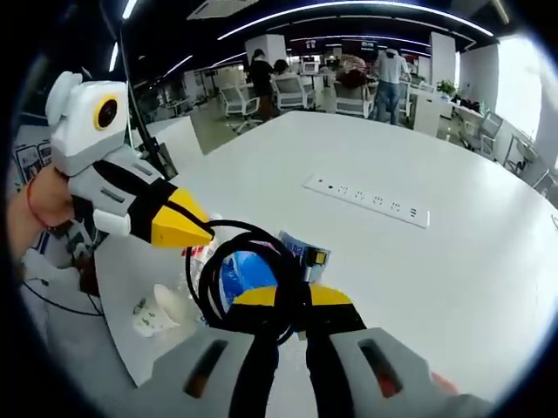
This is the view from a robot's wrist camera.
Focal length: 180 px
estimated depth of the blue snack packet seen at (248, 267) (metres): 0.26
estimated depth of pixel (252, 263) (metres): 0.26
estimated depth of the paper cup seen at (167, 304) (metres): 0.20
estimated depth of pixel (379, 143) (metres): 0.57
estimated depth of pixel (292, 102) (metres): 2.54
